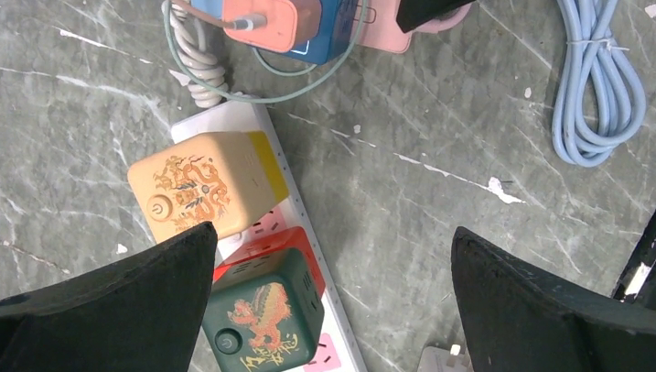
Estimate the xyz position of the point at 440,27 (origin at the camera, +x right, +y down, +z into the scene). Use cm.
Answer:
(8.9, -12.5, 30.6)

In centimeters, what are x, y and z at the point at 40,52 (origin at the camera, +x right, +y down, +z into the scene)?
(-26.7, -12.4, 37.8)

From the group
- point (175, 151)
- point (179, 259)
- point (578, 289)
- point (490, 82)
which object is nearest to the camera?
point (578, 289)

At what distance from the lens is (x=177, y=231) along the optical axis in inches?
8.72

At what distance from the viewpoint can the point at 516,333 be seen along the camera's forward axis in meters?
0.088

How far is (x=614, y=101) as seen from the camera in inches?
11.43

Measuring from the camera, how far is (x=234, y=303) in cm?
21.9

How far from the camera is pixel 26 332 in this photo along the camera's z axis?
0.064m

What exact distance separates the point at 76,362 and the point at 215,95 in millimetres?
286

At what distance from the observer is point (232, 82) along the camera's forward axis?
13.86 inches

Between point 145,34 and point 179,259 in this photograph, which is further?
point 145,34

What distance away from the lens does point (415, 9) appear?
265mm

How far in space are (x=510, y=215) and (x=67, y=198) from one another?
41.7cm

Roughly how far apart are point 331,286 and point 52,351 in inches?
11.62

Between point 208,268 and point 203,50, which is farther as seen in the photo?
point 203,50

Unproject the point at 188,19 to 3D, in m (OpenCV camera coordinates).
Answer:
(-0.111, -0.133, 0.320)

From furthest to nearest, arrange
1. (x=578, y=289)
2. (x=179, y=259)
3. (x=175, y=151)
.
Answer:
(x=175, y=151) > (x=179, y=259) > (x=578, y=289)

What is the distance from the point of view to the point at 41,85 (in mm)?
383

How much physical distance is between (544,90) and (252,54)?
0.246 metres

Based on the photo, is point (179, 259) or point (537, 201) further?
point (537, 201)

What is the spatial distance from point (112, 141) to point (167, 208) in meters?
0.204

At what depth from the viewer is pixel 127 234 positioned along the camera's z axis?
15.47 inches

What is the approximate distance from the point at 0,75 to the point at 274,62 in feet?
0.880
